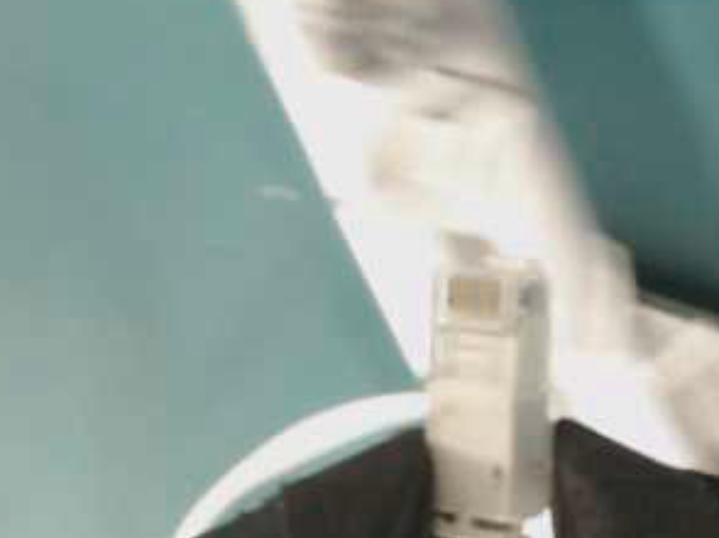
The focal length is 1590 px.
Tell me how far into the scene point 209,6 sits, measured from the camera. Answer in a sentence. Point 209,6 sits about 25.5 centimetres away.
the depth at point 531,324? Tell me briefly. Estimated at 15.6 centimetres.
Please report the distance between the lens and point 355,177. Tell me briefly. Estimated at 22.0 centimetres.
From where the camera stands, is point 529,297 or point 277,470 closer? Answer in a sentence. It's point 529,297.
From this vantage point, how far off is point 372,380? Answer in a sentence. Its depth is about 25.7 centimetres.
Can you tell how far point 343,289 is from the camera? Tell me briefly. Maybe 25.6 centimetres.
